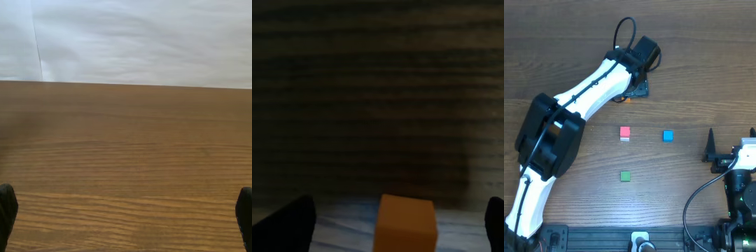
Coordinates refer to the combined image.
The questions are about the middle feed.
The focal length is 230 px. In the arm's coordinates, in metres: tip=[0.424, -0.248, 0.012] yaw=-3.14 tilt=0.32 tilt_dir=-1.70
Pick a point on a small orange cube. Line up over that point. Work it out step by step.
Small orange cube: at (406, 223)
Going straight down, the gripper lands at: (398, 210)
Error right in the picture: about 0.003 m
Error up in the picture: about -0.003 m
Picture right, in the arm's axes = (cos(yaw), sin(yaw)) = (cos(-3.14), sin(-3.14)) = (-1.000, -0.002)
Picture up, in the arm's axes = (-sin(yaw), cos(yaw)) = (0.002, -1.000)
Move = error right * picture right + error up * picture up = 0.003 * (-1.000, -0.002) + (-0.003) * (0.002, -1.000) = (-0.003, 0.003) m
Goal = tip + move = (0.424, -0.248) + (-0.003, 0.003) = (0.421, -0.245) m
Length of the move = sqrt((-0.003)^2 + 0.003^2) = 0.004 m
Already lined up (within 0.02 m)? 0.004 < 0.02, so yes
